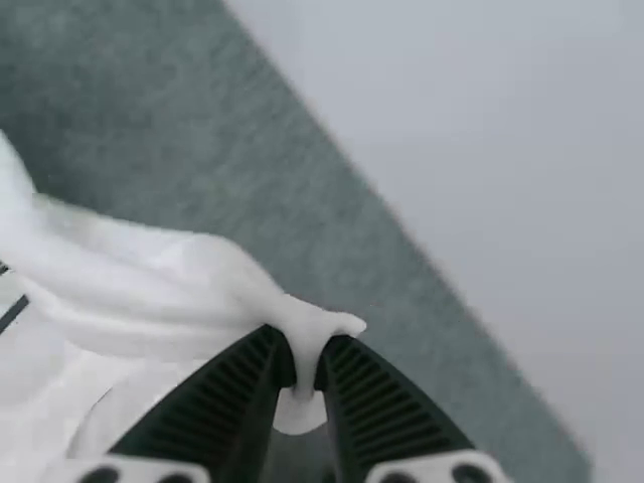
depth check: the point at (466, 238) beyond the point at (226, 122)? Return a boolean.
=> true
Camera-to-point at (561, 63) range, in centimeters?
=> 28.7 cm
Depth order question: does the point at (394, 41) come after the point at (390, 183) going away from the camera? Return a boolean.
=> false
